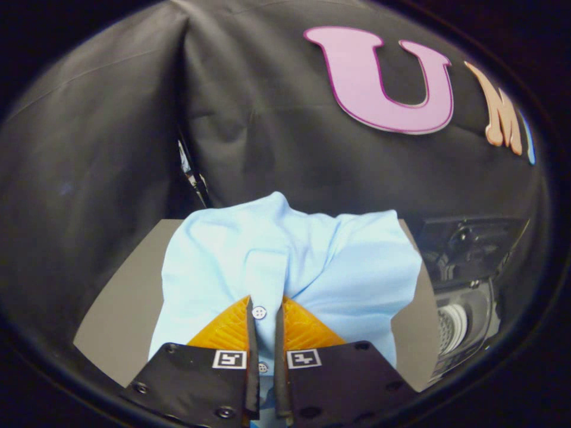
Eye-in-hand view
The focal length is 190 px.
Prompt: Who's farther from the camera here, the spot at pixel (277, 189) or the spot at pixel (147, 286)?
Response: spot at pixel (277, 189)

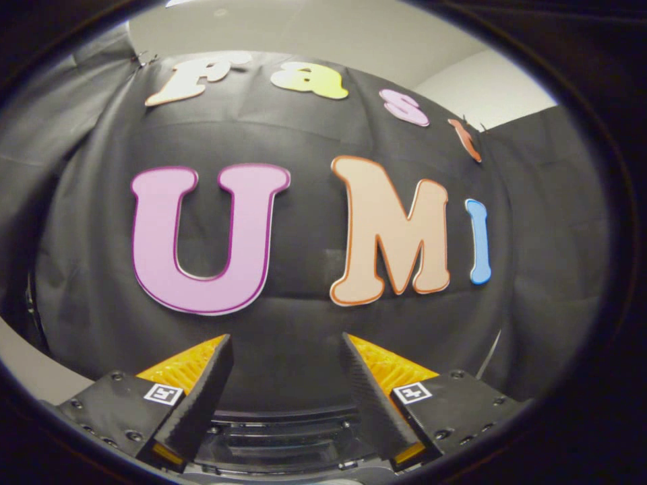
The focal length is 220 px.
Prompt: Who's farther from the camera here, the booth wall @ (292, 317) or the spot at pixel (325, 107)?
Response: spot at pixel (325, 107)

